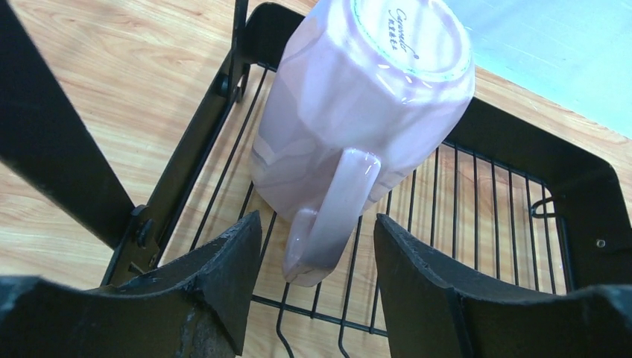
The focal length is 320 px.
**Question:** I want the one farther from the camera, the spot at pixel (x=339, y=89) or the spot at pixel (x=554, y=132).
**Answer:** spot at pixel (x=554, y=132)

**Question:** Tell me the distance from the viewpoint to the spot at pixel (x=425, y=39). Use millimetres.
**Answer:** 111

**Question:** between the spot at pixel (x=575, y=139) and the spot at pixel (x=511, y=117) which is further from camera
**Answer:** spot at pixel (x=575, y=139)

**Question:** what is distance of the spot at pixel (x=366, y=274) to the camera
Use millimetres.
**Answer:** 215

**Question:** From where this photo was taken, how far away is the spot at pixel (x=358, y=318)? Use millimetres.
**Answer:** 202

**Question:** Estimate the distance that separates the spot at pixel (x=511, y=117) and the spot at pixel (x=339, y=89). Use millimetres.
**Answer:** 204

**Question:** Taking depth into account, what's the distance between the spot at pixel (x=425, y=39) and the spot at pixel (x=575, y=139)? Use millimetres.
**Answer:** 347

